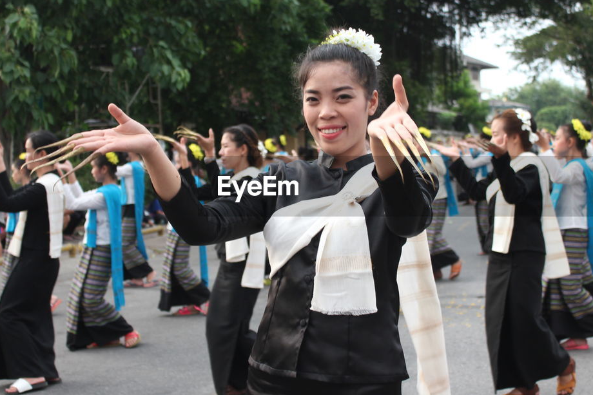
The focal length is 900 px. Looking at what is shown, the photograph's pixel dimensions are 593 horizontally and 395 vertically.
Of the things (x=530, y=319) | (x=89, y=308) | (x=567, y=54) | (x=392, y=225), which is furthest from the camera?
(x=567, y=54)

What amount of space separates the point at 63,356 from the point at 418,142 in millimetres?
5966

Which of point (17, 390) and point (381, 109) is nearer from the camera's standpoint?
point (381, 109)

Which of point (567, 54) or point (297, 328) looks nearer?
point (297, 328)

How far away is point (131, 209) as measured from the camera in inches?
370

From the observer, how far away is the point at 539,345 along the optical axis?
5305mm

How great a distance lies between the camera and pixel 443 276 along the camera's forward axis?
11.2 metres

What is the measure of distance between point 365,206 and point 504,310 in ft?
10.5

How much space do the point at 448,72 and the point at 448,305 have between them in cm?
2411

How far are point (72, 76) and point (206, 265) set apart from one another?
18.6 feet

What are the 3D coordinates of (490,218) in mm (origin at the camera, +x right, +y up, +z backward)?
(1264, -139, -5793)

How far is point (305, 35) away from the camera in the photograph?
73.5 ft

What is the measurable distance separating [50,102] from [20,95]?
1.75m

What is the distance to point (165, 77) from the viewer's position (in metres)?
13.8

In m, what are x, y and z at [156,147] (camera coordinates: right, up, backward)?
(-0.34, 0.12, -2.18)

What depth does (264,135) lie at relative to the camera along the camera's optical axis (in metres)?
22.2

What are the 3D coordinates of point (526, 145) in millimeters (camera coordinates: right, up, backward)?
(1444, 323, -5567)

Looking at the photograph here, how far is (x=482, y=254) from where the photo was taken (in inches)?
514

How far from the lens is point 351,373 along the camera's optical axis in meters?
2.43

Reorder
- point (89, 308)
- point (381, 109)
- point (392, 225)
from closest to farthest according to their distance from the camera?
point (392, 225), point (381, 109), point (89, 308)

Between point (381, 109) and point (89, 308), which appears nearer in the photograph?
point (381, 109)

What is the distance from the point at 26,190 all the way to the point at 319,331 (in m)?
4.19

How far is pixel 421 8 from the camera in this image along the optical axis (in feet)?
98.3
